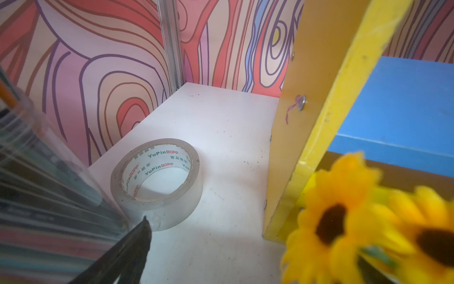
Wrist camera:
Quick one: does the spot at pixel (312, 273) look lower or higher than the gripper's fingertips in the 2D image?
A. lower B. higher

A

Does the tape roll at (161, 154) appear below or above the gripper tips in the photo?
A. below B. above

B

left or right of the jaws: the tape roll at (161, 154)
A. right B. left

B

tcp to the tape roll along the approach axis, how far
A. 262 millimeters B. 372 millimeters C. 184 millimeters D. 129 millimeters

D

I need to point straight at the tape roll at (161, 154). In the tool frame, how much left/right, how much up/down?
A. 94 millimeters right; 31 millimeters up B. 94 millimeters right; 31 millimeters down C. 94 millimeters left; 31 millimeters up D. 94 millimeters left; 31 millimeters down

D

